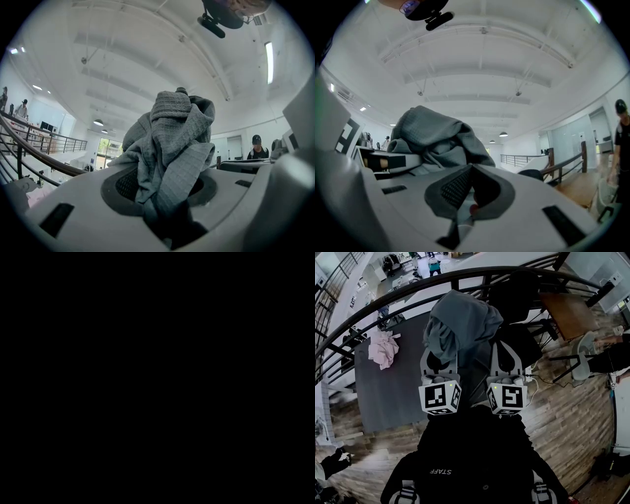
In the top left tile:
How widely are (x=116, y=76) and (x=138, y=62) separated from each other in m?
1.24

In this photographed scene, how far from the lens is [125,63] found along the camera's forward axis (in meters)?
1.88

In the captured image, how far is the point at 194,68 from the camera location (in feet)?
5.61

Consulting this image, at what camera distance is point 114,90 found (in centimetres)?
300.2

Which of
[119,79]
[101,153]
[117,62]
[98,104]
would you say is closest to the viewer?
[117,62]

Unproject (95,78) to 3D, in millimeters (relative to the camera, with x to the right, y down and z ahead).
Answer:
(-2595, -1916, 2229)

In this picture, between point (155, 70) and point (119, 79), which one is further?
point (119, 79)

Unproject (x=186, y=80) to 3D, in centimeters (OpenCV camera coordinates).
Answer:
(94.9, -150.2, 221.7)

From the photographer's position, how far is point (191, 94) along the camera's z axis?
2.77 meters

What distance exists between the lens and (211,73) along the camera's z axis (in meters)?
1.57

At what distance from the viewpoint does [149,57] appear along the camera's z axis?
1638 mm

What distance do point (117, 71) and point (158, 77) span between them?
154.3 centimetres

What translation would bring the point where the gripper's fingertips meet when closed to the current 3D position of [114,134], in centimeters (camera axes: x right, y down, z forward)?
(-372.6, 79.9, 561.5)

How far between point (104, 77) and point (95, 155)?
6.16 m

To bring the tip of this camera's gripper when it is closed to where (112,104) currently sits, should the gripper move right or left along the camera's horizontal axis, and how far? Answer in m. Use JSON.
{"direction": "left", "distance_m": 2.561}

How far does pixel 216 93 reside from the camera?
2.28 meters

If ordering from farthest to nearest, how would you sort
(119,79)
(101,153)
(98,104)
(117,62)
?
(101,153)
(98,104)
(119,79)
(117,62)

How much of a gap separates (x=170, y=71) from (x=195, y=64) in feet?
2.51

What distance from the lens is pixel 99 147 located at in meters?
5.27

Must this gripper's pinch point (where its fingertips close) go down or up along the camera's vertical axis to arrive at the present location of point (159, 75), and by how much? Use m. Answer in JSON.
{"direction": "up", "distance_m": 1.585}

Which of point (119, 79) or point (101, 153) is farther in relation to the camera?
point (101, 153)

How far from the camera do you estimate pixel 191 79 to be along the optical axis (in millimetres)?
2139

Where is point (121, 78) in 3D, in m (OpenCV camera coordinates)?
(-1.446, -1.806, 2.451)

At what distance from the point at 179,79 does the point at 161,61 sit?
837 mm

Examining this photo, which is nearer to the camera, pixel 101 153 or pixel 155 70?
pixel 155 70

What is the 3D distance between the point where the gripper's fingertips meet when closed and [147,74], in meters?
2.83

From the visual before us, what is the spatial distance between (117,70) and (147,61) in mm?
1198
